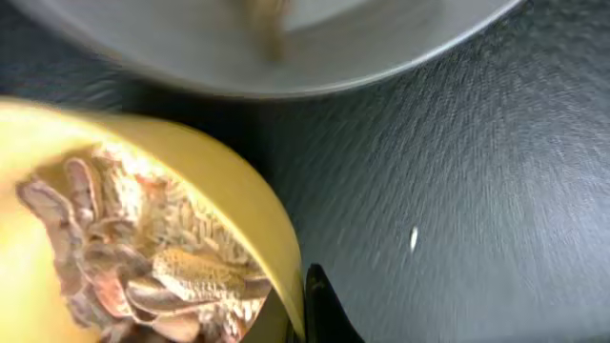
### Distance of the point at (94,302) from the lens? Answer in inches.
4.7 inches.

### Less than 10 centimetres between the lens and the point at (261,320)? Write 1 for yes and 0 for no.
1

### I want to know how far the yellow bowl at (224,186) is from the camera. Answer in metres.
0.088 metres.

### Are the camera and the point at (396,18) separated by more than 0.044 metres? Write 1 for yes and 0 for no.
1

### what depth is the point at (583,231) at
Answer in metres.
0.115 metres.

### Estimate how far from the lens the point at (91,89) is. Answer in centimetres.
11.4 centimetres.

